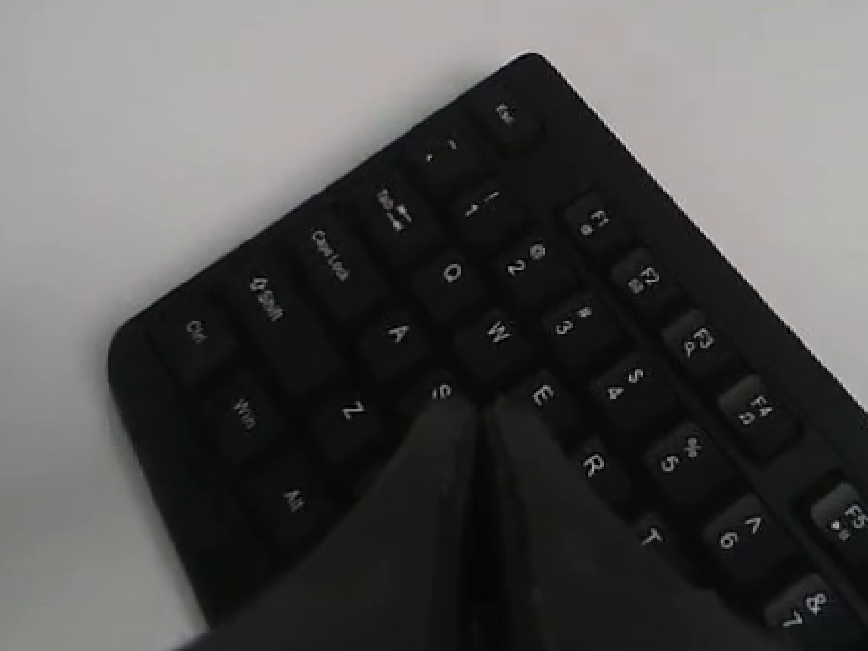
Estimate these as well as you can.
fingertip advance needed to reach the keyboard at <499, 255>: 11.9 cm
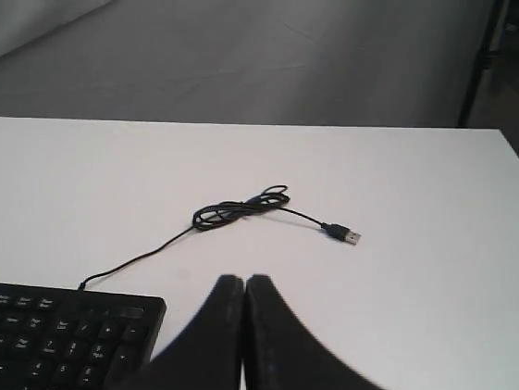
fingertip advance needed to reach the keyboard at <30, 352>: 18.9 cm
